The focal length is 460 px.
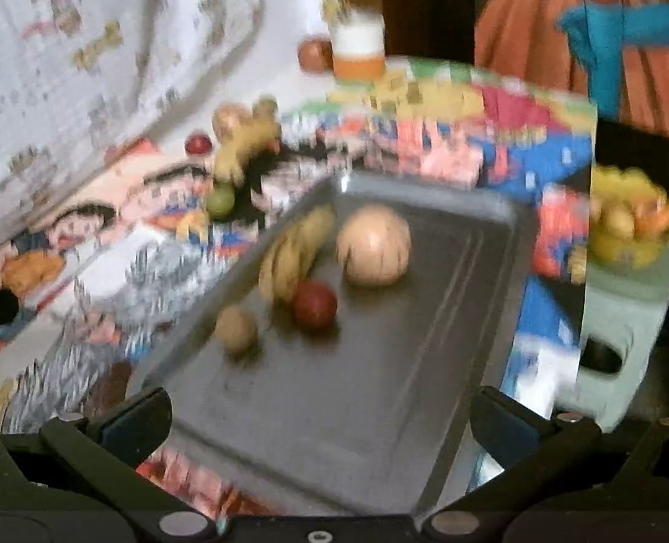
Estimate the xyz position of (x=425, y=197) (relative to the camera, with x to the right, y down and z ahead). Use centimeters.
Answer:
(8.1, -6.6, 40.5)

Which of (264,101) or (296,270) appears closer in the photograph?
(296,270)

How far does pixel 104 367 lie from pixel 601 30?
2.953 ft

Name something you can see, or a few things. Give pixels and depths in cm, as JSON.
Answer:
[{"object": "small tan round fruit", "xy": [236, 329], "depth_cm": 28.6}, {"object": "large striped beige melon-like fruit", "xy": [372, 246], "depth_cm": 30.9}, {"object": "yellow banana", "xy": [294, 255], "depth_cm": 32.8}, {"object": "rectangular grey metal tray", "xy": [377, 410], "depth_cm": 25.7}, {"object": "red tomato-like fruit", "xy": [315, 304], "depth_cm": 29.6}]

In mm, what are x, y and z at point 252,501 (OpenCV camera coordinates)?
(-42, 120, 219)

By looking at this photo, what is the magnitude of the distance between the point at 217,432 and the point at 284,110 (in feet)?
1.559

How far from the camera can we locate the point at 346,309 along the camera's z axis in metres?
0.318

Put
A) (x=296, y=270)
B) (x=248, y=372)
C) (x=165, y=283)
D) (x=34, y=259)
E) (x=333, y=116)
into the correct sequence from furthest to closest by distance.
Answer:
(x=333, y=116)
(x=34, y=259)
(x=165, y=283)
(x=296, y=270)
(x=248, y=372)

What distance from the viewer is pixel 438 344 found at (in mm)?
287

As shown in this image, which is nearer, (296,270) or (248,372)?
(248,372)

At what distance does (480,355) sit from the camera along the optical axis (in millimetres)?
275

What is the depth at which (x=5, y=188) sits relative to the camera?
0.367 m

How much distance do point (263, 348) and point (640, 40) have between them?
2.716ft

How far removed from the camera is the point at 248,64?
2.146 ft

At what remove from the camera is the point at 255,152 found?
19.30 inches

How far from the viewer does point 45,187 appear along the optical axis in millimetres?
411

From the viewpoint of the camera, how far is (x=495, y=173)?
1.397ft

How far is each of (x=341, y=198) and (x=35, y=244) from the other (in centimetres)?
31.9
